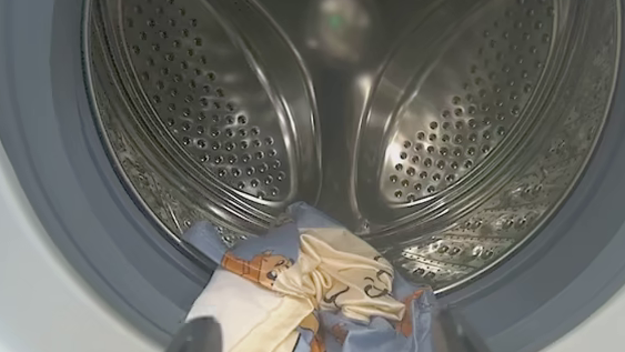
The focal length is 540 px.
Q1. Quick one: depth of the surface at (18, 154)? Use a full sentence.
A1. The z-distance from the camera to the surface at (18, 154) is 26.4 centimeters.

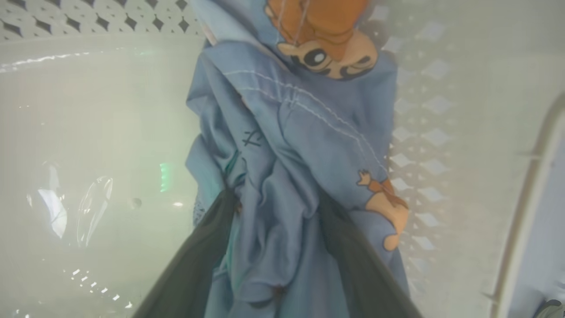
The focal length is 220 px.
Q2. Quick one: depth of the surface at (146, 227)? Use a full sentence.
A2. The z-distance from the camera to the surface at (146, 227) is 14.9 centimeters.

